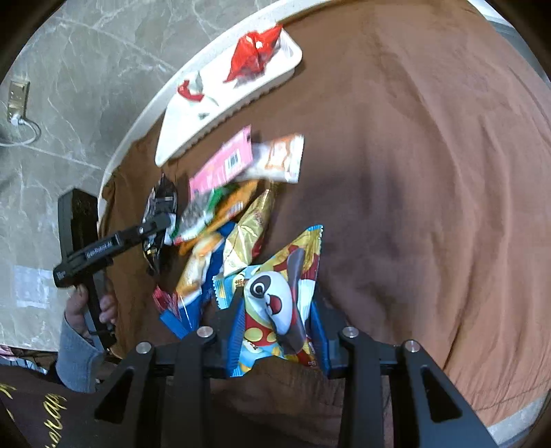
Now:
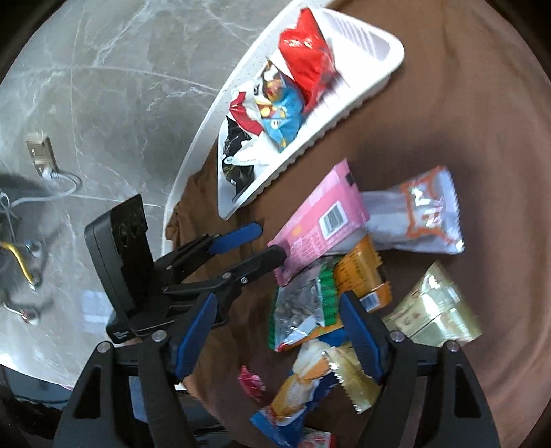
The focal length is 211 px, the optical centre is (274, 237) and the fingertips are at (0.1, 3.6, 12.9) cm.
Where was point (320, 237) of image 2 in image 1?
[223, 172]
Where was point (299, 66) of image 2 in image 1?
[236, 62]
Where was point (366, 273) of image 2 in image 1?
[245, 192]
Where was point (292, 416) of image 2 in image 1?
[190, 296]
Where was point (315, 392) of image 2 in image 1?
[207, 271]
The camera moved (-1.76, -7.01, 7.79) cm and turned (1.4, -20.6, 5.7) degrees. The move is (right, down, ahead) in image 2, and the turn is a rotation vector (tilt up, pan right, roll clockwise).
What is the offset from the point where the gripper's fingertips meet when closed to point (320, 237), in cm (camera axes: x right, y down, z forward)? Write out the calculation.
Same point in image 1: (223, 172)
Lens distortion: too large to triangulate
Estimated depth ≈ 14.5 cm
Right of the camera = (x − centre x) × depth ÷ focal length = (320 − 274) × 14.5 ÷ 211 = 3.2 cm
Down from the camera = (y − centre y) × depth ÷ focal length = (237 − 237) × 14.5 ÷ 211 = 0.0 cm
Offset = (right, down, depth) − fingertips = (3.2, 0.0, 14.5) − (0.1, 3.6, 12.9) = (3.1, -3.6, 1.6) cm
Would closing now pinch that exact spot? no
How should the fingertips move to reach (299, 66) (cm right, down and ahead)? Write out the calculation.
Same point in image 1: (236, 62)
Lens distortion: too large to triangulate
Estimated depth ≈ 13.9 cm
Right of the camera ≈ 2.1 cm
Down from the camera ≈ -14.9 cm
Offset = (right, down, depth) − fingertips = (2.1, -14.9, 13.9) − (0.1, 3.6, 12.9) = (2.0, -18.5, 1.0) cm
Would closing now pinch that exact spot? no
